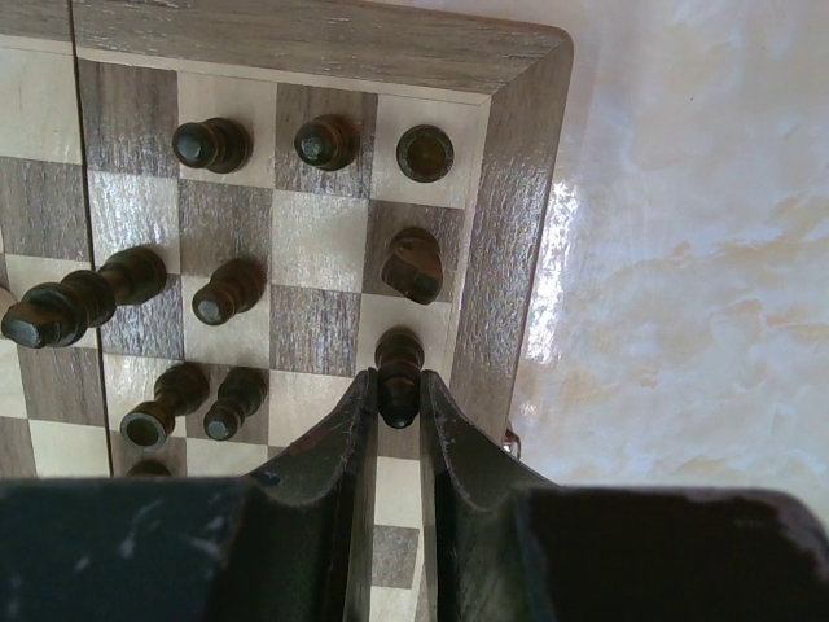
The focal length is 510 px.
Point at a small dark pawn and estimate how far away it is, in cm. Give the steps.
Position in the image: (242, 391)
Opposite edges: (218, 396), (252, 414)
Size in the image = sqrt((252 - 218)^2 + (414 - 396)^2) = 38 px
Actual size: about 1.2 cm
Distance from the camera = focal length * actual size / size in the image = 510 * 1.2 / 38 = 16.1 cm
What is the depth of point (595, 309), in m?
0.19
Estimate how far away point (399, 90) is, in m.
0.15
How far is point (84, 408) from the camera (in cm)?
18.1
